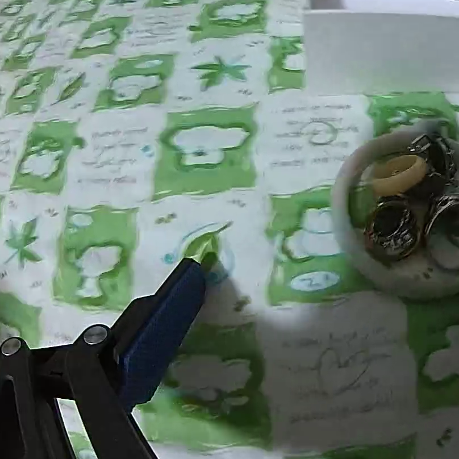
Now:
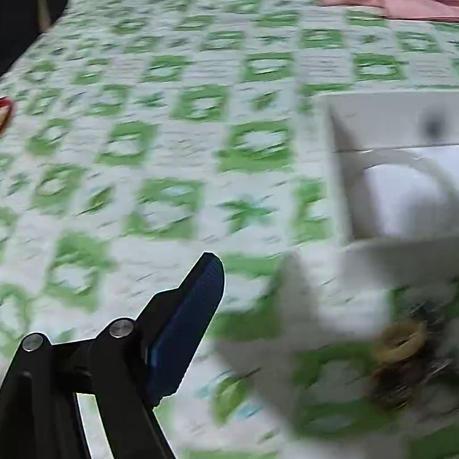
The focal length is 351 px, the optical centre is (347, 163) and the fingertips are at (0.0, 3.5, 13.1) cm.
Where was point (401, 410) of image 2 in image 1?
[399, 263]
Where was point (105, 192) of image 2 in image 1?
[77, 80]
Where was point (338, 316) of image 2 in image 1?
[321, 156]
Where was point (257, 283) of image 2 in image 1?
[230, 133]
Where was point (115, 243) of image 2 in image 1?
[84, 121]
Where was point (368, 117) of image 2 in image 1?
out of view
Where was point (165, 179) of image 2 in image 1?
[138, 56]
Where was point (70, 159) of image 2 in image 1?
[43, 64]
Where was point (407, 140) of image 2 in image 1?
out of view
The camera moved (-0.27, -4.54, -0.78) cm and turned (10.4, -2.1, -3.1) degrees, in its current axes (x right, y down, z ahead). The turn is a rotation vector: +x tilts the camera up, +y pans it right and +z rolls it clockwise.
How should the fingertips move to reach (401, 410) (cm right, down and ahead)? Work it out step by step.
In image 1: (399, 263)
Lens distortion: too large to triangulate
Depth ≈ 11.8 cm
Right of the camera ≈ 2.2 cm
Down from the camera ≈ 10.3 cm
Offset = (right, down, depth) - fingertips = (2.2, 10.3, 11.8) - (0.0, 3.5, 13.1) = (2.2, 6.8, -1.3) cm
If I closed now, would that point be between the fingertips? no
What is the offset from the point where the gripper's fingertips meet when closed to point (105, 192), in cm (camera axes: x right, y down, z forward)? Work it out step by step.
In image 1: (77, 80)
Lens distortion: too large to triangulate
Depth ≈ 17.8 cm
Right of the camera ≈ -14.9 cm
Down from the camera ≈ 1.8 cm
Offset = (right, down, depth) - fingertips = (-14.9, 1.8, 17.8) - (0.0, 3.5, 13.1) = (-14.9, -1.7, 4.7) cm
If I closed now, would that point be between the fingertips? no
